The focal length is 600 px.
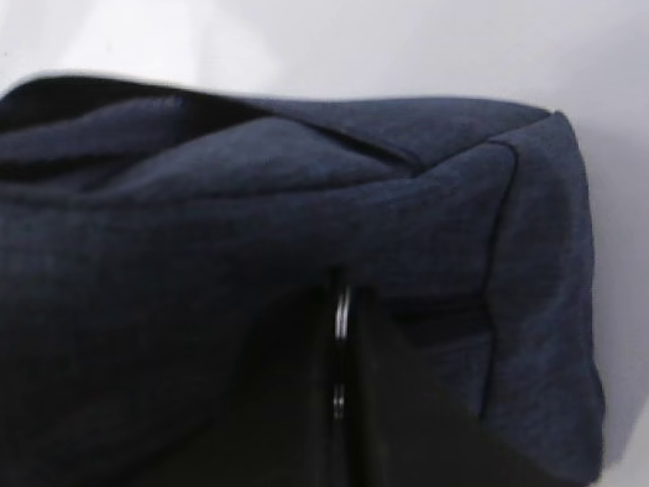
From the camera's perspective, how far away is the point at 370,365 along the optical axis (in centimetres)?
9.0

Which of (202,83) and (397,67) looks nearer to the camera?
(397,67)

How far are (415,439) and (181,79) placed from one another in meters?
0.337

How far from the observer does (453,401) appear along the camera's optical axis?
0.082 metres

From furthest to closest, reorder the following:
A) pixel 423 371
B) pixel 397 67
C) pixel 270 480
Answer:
pixel 397 67, pixel 423 371, pixel 270 480

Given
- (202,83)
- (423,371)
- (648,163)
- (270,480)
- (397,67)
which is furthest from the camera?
(202,83)

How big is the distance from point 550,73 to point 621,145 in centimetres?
3.8

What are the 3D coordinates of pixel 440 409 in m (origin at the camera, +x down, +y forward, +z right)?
(0.021, 0.079, 0.015)

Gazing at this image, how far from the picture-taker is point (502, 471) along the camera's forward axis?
2.56 inches

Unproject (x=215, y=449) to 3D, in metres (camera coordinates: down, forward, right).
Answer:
(0.023, 0.071, -0.012)

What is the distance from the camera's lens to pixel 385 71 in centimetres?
27.1

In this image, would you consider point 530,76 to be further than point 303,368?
Yes

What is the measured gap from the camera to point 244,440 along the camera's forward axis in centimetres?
7.3

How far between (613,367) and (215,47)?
10.48 inches

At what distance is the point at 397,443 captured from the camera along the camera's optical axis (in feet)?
0.235

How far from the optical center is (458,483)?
63mm

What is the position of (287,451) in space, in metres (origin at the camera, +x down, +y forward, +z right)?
(0.023, 0.070, -0.004)

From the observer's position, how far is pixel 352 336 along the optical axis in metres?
0.100

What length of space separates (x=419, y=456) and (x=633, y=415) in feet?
0.531

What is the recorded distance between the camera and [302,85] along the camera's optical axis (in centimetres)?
30.2

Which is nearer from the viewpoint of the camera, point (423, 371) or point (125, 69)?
point (423, 371)

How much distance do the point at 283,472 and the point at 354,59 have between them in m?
0.245
